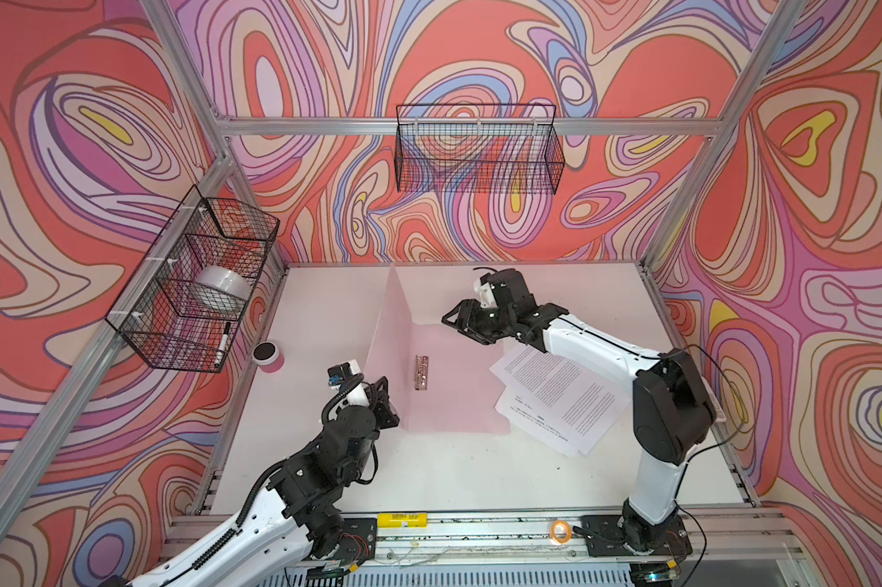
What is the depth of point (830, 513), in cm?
67.7
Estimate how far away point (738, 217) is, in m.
0.890
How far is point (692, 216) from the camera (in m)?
1.071
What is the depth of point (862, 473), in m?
0.623
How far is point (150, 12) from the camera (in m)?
0.727
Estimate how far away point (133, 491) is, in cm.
68.6
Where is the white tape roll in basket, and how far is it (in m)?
(226, 281), 0.739 m
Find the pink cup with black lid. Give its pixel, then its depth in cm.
(266, 354), 95.0 cm
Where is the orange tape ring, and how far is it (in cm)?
(561, 531), 75.8 cm
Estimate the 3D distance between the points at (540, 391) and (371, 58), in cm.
86.1
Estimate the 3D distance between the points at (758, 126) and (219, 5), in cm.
114.9
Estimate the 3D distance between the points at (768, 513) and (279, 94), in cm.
139.1
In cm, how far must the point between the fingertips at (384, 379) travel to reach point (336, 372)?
14.4
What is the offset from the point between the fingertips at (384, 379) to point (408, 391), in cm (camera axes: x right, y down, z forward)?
2.8, 6.7, 18.8
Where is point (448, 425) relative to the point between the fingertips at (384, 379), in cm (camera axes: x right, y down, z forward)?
12.8, 13.2, 12.3
